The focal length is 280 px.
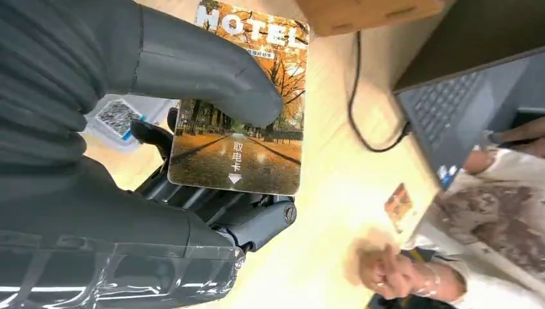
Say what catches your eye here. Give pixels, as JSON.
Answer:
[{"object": "card", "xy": [240, 129]}]

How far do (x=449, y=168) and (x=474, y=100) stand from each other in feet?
0.405

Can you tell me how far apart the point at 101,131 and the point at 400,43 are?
37.0 cm

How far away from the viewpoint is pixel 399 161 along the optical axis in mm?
445

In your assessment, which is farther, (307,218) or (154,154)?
(307,218)

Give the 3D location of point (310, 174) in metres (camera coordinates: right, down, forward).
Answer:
(0.046, 0.022, 0.346)

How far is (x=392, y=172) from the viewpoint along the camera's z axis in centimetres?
44.2

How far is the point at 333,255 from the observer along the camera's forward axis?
0.415 metres

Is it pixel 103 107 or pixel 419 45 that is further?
pixel 419 45

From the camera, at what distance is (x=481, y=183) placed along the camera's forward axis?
2.516 ft

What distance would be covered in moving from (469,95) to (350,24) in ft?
1.039

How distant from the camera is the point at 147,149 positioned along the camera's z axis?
0.232 metres

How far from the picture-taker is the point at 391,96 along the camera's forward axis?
39.4 cm

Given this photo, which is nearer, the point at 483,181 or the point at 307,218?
the point at 307,218

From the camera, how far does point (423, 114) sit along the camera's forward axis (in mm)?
414

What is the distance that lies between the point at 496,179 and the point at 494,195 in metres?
0.054

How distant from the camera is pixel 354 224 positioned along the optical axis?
0.424 m

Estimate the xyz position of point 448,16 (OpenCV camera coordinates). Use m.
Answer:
(0.256, -0.204, 0.402)
